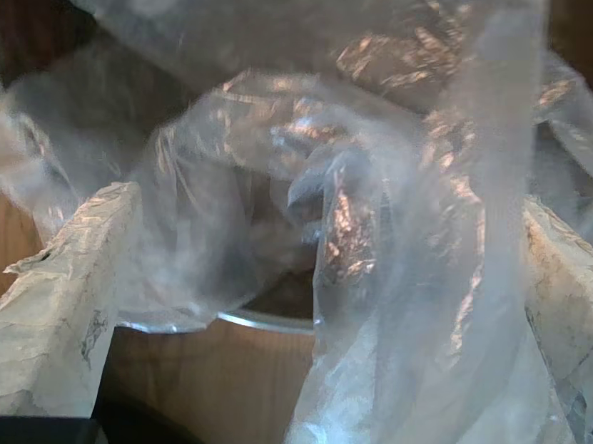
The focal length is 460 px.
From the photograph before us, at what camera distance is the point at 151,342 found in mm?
532

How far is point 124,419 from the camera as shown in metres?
0.533

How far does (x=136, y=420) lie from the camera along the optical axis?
53.5cm

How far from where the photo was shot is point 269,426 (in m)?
0.568

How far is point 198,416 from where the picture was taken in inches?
22.24

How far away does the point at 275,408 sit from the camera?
0.558m

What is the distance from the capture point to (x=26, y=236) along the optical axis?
0.489 m

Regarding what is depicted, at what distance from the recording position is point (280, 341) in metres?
0.531
